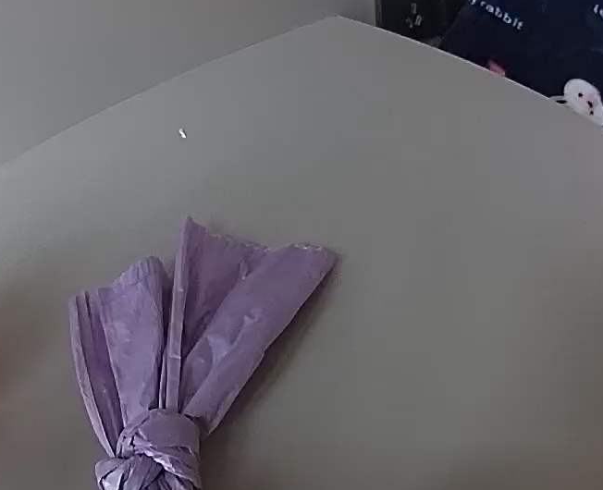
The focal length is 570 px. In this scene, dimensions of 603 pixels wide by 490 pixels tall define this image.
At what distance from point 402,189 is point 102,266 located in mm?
139

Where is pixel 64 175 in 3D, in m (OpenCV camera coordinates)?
(-0.126, -0.043, 0.293)

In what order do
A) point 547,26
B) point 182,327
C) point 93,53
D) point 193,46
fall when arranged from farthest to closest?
point 547,26 > point 193,46 > point 93,53 > point 182,327

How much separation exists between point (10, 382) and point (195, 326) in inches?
3.04

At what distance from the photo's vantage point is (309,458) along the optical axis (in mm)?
165

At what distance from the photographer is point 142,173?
0.28 m

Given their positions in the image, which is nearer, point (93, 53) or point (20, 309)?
point (20, 309)

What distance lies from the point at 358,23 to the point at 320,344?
31.2cm

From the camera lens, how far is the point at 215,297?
0.20m

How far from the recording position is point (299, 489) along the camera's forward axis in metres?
0.16

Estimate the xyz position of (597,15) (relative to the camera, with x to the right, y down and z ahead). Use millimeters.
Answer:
(245, -202, 395)

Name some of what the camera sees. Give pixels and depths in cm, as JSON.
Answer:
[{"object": "grey table", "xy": [517, 424], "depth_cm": 17.1}, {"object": "knotted purple plastic bag", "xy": [170, 441], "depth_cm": 14.7}]

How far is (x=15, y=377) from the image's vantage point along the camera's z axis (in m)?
0.19

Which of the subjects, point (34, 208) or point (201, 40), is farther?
point (201, 40)

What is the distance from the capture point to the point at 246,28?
0.39m

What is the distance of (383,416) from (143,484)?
0.258 ft

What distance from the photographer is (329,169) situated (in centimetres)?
27.6

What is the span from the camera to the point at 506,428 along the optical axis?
0.17 metres
